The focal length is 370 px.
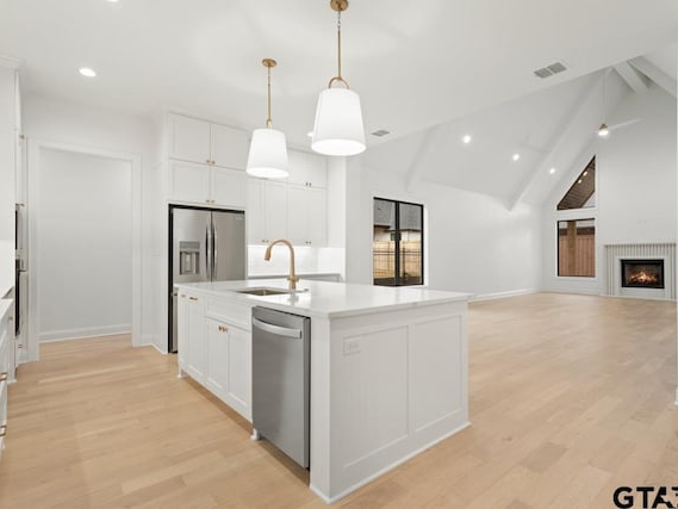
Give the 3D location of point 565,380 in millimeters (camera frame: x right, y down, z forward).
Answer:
(1981, 1104, 3201)

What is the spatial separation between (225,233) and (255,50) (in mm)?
2270

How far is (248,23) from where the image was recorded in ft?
9.21

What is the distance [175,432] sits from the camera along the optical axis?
2430 mm

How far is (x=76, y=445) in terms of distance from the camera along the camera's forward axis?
7.50ft

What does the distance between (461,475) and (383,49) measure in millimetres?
3115

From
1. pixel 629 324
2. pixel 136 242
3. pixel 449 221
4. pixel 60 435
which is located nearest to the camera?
pixel 60 435

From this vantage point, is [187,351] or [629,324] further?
[629,324]

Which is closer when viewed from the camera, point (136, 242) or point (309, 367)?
point (309, 367)

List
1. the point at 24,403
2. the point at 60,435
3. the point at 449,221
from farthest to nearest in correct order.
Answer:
the point at 449,221 > the point at 24,403 > the point at 60,435

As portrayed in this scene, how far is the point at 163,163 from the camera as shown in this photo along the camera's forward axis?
14.6 ft

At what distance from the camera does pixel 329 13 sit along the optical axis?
2671 mm

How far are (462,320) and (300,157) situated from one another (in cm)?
411

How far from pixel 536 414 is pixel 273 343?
1.92 m

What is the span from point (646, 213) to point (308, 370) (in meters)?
10.3

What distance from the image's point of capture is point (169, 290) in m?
4.42

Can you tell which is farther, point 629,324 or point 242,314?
point 629,324

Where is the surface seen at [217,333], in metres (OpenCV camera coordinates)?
(-0.88, 0.57, 2.74)

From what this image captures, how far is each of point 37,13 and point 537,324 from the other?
6.70m

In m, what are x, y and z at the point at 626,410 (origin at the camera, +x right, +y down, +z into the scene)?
(2.03, 1.10, 2.57)

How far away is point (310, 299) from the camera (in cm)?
212

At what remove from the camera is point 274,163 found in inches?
116

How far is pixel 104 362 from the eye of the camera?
4.04m
